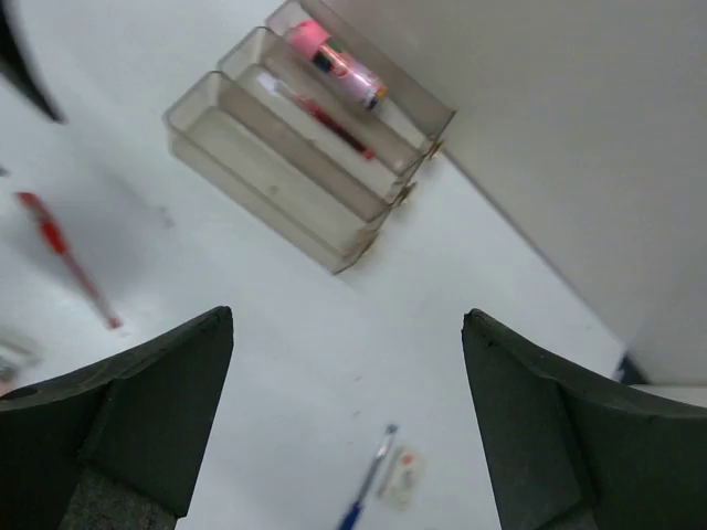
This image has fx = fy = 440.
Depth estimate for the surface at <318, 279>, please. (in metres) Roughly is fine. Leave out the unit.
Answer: 0.48
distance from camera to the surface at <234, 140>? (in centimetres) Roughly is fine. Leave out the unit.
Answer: 48
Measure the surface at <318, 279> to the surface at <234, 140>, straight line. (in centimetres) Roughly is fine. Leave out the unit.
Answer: 18
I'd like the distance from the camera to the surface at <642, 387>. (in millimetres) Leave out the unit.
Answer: 629
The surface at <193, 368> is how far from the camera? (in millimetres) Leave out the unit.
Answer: 116
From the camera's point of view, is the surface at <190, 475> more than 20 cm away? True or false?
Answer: false
